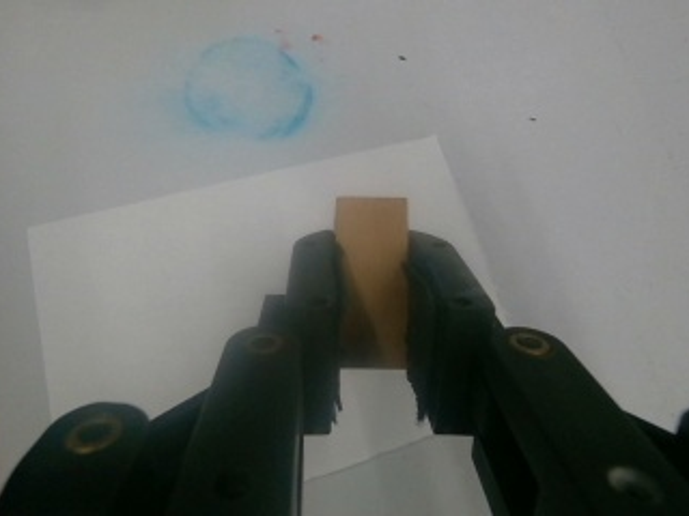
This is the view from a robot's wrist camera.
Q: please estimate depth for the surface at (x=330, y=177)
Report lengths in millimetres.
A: Approximately 172 millimetres
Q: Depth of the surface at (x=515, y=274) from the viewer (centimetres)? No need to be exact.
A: Approximately 17 centimetres
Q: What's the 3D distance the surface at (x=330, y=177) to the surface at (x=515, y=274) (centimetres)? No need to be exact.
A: Approximately 8 centimetres
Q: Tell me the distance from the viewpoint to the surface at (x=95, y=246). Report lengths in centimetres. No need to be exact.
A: Approximately 15 centimetres
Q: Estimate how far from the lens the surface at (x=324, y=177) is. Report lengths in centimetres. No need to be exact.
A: Approximately 17 centimetres
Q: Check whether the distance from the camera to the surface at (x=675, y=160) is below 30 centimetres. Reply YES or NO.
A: YES
